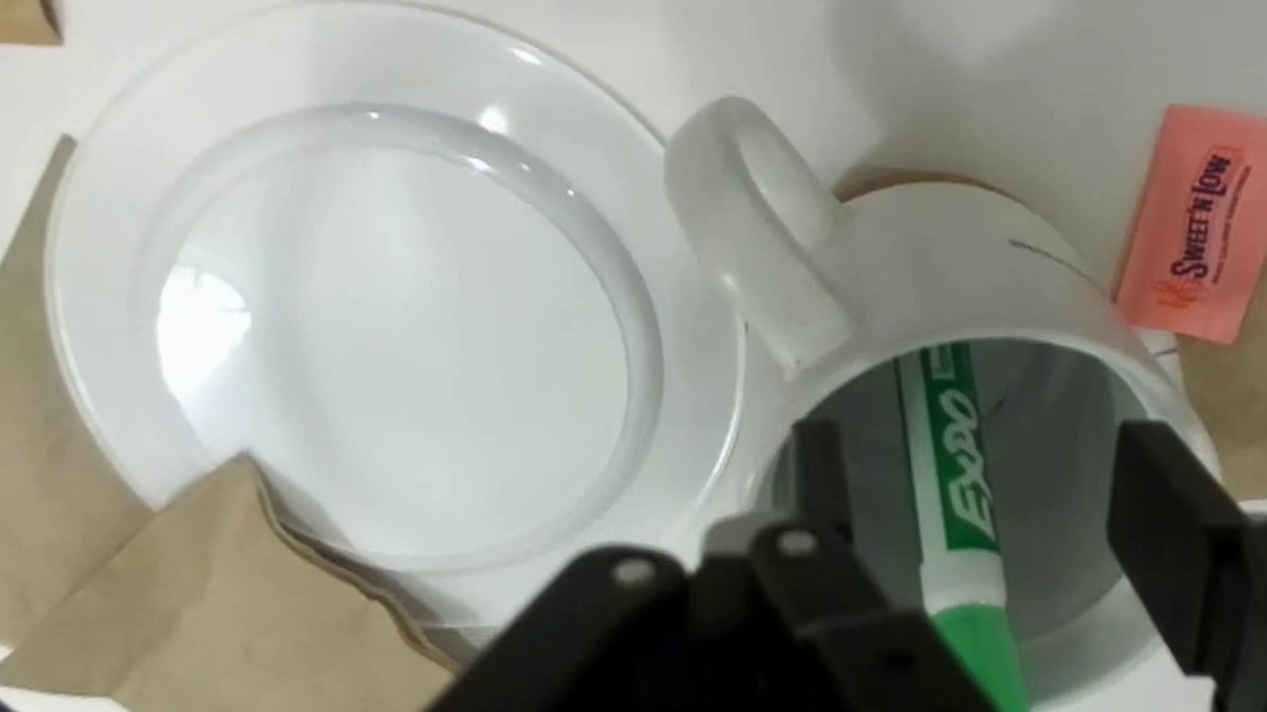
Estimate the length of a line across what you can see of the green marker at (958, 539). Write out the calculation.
Actual size ≈ 1.5 cm
Opposite edges: (921, 546), (994, 533)
Size in the image = √((994 − 921)² + (546 − 533)²) = 74 px
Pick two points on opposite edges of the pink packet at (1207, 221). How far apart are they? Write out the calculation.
Actual size ≈ 6.0 cm
Opposite edges: (1175, 331), (1240, 113)
Size in the image = √((1240 − 1175)² + (331 − 113)²) = 227 px
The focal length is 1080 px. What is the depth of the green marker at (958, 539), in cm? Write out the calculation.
Depth = focal length × actual size / size in the image = 1080 × 1.5 / 74 = 21.9 cm
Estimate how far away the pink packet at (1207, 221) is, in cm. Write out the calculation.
Depth = focal length × actual size / size in the image = 1080 × 6.0 / 227 = 28.5 cm
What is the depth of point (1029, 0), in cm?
26.2
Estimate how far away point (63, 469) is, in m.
0.31
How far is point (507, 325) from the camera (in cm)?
28.8
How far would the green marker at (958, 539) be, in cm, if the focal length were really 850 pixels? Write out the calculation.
Depth = focal length × actual size / size in the image = 850 × 1.5 / 74 = 17.2 cm
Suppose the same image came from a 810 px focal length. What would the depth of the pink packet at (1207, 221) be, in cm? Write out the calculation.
Depth = focal length × actual size / size in the image = 810 × 6.0 / 227 = 21.4 cm
